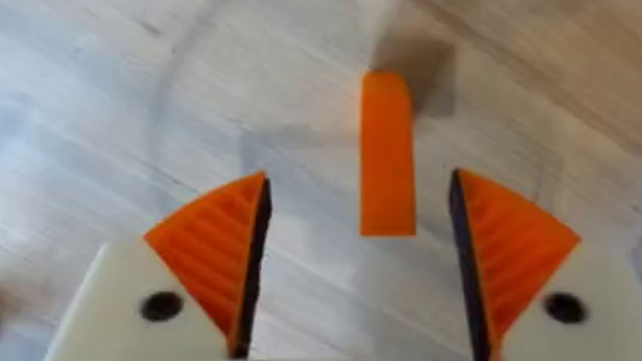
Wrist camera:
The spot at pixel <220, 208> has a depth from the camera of 159 mm.
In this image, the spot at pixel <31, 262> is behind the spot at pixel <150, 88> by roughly 44 mm.
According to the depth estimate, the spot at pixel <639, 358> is 104 mm from the camera.
